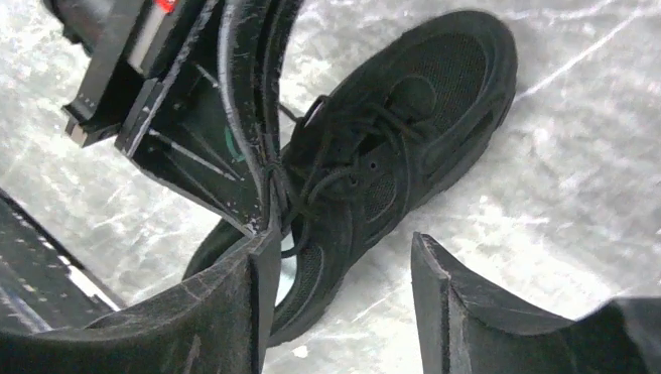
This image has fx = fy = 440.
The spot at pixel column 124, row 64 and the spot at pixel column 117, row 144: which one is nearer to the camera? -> The spot at pixel column 124, row 64.
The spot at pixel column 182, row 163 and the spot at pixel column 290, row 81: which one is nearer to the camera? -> The spot at pixel column 182, row 163.
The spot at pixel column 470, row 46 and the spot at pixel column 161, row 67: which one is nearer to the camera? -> The spot at pixel column 161, row 67.
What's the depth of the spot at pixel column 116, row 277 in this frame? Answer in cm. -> 39.2 cm.
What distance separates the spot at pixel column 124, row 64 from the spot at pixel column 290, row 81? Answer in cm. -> 18.5 cm.
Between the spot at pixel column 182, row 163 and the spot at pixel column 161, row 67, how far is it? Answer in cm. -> 5.5 cm.
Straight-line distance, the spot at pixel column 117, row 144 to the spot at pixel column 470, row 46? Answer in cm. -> 19.5 cm.
